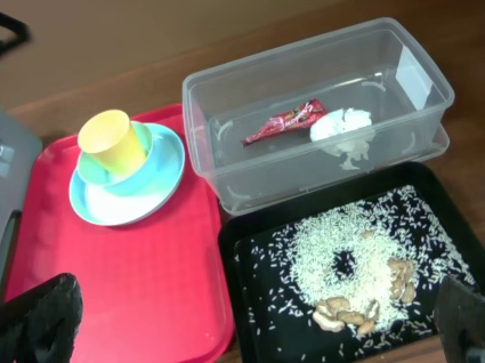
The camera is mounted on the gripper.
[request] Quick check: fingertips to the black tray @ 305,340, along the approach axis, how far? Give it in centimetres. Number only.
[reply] 20.4
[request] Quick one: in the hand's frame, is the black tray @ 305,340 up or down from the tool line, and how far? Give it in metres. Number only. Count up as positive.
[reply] -0.269
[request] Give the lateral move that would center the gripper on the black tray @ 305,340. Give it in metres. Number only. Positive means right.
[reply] +0.049
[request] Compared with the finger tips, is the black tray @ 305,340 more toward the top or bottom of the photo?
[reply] bottom
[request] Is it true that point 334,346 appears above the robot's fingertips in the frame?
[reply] no
